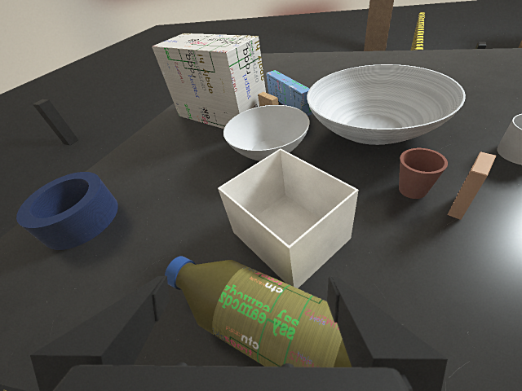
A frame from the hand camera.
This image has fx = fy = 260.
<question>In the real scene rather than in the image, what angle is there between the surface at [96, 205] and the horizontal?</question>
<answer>90°</answer>
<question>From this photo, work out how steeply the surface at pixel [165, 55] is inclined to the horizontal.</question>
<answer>90°</answer>
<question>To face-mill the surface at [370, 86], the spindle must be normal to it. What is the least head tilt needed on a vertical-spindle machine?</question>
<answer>46°</answer>
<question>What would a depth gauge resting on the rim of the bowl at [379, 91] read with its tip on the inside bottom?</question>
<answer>2.6 inches</answer>
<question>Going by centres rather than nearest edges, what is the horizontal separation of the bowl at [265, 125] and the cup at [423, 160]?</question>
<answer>8.6 inches</answer>
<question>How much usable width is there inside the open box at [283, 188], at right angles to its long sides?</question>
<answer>3.5 inches</answer>
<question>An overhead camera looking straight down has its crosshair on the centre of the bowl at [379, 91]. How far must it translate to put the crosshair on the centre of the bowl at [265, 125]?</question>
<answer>7.2 inches</answer>
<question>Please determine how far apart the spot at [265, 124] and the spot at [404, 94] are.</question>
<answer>9.8 inches</answer>
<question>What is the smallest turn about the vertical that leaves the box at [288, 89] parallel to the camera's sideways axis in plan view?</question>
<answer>64°</answer>
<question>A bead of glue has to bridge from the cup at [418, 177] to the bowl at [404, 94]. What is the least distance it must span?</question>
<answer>0.9 inches</answer>
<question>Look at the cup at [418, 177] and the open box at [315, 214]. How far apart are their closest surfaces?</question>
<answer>3.6 inches</answer>
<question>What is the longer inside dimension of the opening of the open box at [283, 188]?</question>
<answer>4.1 inches</answer>
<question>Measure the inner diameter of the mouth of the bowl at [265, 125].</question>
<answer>5.1 inches</answer>
